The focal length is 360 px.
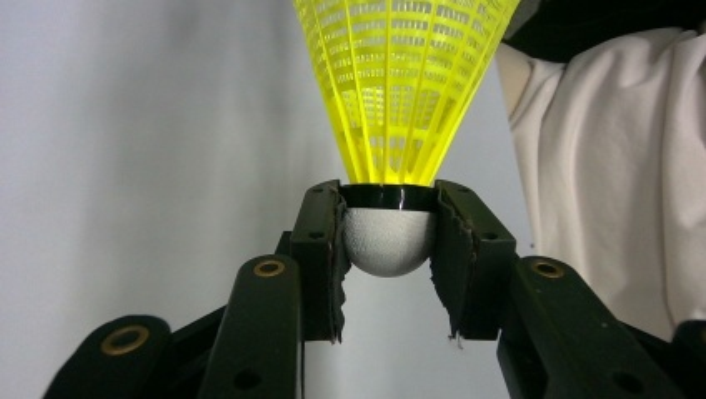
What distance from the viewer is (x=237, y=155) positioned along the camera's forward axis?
197mm

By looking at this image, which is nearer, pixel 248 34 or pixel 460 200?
pixel 460 200

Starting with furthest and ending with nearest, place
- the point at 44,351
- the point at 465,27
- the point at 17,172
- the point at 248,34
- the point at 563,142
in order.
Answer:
the point at 563,142, the point at 248,34, the point at 17,172, the point at 44,351, the point at 465,27

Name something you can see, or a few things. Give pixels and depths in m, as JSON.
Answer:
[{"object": "yellow plastic shuttlecock", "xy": [405, 82], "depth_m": 0.089}]

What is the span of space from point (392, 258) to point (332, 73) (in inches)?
2.00

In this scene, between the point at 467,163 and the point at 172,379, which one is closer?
the point at 172,379

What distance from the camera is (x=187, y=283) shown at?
173mm

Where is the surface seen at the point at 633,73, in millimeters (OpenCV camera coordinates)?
(196, -88, 251)

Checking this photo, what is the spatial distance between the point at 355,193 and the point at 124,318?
58mm

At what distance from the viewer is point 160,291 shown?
0.171 m

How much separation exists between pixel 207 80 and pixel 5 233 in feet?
0.405

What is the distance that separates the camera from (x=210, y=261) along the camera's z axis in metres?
0.178

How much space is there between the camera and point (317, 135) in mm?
207

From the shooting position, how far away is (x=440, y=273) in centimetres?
9.6

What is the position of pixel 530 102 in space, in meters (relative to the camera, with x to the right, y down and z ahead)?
(0.142, -0.078, 0.287)

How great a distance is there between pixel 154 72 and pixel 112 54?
0.027 metres

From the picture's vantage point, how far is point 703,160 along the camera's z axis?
0.655 feet

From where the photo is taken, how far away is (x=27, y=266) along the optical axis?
167 mm
